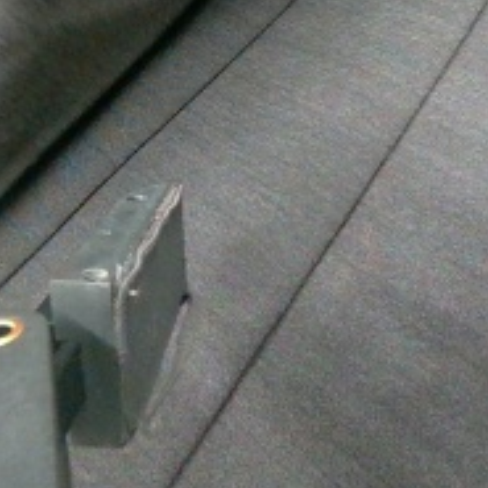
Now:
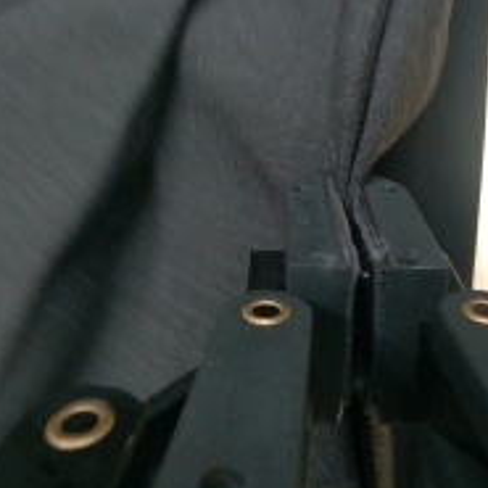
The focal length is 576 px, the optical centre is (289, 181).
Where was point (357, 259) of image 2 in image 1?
on the gripper
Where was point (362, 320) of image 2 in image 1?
on the gripper
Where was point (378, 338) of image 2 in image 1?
on the gripper
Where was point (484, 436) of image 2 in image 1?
on the gripper
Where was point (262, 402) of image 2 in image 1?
on the gripper
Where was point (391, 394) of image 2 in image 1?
on the gripper
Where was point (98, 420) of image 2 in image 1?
on the gripper
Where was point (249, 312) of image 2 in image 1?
on the gripper
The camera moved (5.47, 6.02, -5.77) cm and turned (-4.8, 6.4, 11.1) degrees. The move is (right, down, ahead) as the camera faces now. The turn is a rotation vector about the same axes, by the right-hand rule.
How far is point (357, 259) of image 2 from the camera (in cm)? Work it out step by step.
Same point in image 1: it moves with the camera, so can't triangulate
Depth: about 8.2 cm
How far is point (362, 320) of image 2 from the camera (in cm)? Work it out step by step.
Same point in image 1: it moves with the camera, so can't triangulate
Depth: about 8.5 cm
